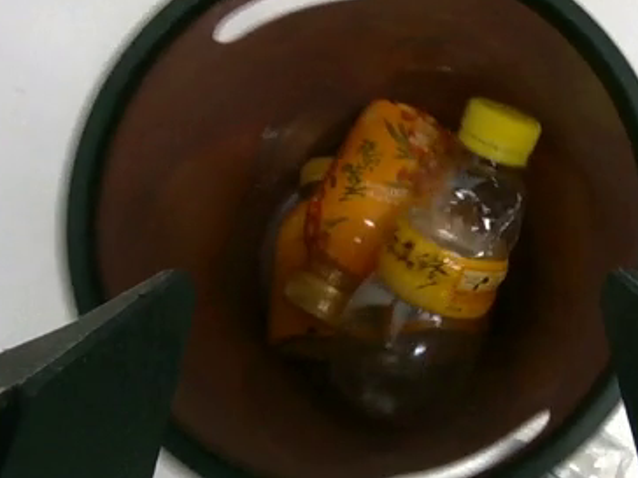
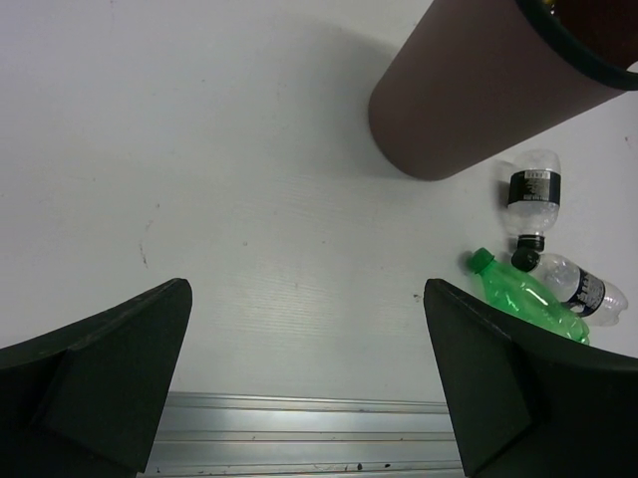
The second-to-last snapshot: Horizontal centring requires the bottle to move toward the left.
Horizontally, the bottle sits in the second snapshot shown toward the right.
